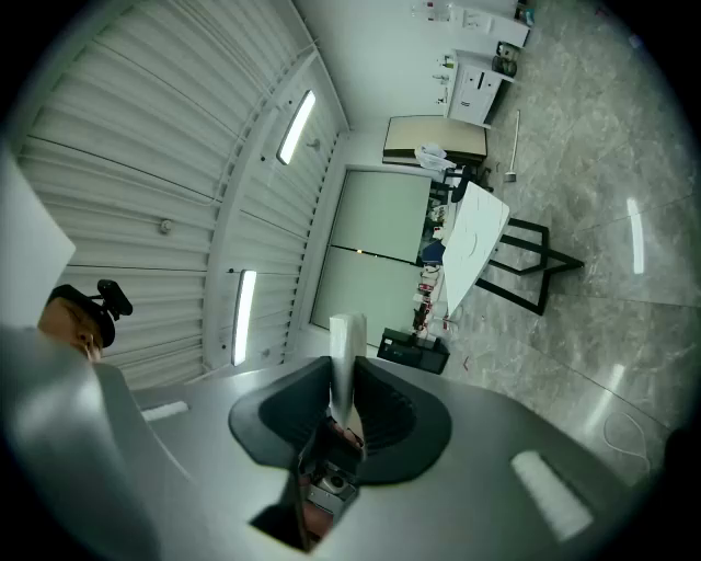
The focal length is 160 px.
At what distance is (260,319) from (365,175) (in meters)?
3.792

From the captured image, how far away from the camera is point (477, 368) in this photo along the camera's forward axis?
4.860 feet

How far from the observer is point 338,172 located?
3.409m

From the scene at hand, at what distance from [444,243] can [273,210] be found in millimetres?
3155

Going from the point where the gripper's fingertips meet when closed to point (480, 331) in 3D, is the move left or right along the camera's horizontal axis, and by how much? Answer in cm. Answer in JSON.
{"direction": "right", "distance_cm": 167.0}

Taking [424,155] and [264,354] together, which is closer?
[424,155]

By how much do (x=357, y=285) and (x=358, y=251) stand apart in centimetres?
74.6

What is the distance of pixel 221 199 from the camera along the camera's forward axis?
1.489 meters

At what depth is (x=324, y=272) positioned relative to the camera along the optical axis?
3.827 meters

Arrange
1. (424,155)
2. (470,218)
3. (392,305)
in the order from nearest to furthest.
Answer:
(470,218)
(424,155)
(392,305)

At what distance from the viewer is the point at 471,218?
94.2 cm

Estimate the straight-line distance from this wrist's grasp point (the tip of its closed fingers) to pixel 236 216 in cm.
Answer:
200.3

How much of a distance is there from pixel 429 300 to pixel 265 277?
3.088 m

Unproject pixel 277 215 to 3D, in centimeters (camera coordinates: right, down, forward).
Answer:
(-111.5, -100.1, 247.1)

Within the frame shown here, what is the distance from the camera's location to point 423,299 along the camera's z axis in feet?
10.415

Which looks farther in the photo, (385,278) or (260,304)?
(385,278)

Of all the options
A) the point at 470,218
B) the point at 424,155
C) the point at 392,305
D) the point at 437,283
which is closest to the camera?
the point at 470,218

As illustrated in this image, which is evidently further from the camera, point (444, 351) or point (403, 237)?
point (403, 237)

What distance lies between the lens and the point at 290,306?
141.66 inches

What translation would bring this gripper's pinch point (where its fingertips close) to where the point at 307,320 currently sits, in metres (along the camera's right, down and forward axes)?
(-0.927, 0.967, 3.674)

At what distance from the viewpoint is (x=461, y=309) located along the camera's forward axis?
237.6cm

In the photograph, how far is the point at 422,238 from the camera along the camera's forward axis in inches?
128.93

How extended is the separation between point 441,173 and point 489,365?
136.31 inches

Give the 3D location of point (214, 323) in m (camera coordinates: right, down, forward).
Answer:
(-1.590, 0.558, 1.639)

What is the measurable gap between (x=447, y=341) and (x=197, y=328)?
12.238 feet

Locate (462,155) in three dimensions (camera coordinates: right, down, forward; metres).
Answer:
(2.116, -2.234, 2.250)

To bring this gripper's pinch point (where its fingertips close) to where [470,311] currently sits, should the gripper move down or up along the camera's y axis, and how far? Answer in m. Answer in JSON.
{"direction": "down", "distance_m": 0.457}
